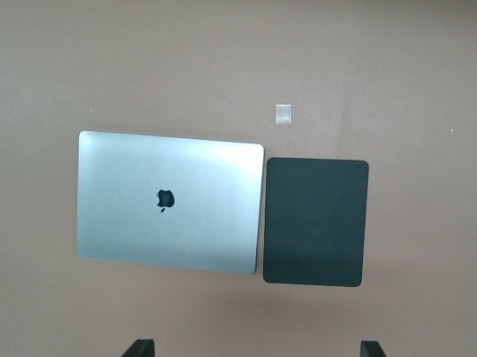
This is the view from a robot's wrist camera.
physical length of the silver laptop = 304 millimeters
